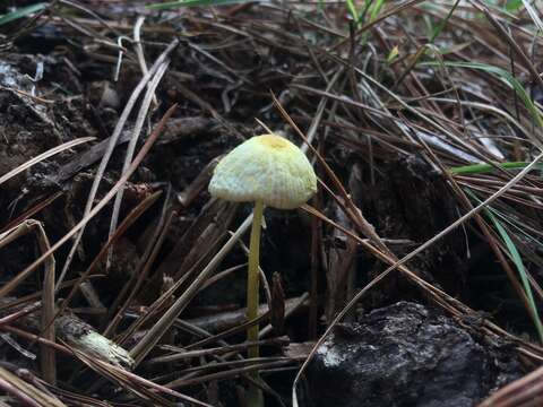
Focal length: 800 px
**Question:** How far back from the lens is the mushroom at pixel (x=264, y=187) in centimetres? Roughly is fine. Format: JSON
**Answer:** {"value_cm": 17}

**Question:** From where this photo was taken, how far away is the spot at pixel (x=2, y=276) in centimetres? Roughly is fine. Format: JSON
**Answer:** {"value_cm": 19}

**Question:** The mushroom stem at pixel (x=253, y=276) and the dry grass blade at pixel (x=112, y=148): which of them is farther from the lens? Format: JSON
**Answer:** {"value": "dry grass blade"}

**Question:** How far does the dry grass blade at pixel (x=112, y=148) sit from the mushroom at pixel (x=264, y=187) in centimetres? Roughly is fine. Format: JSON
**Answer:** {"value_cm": 6}

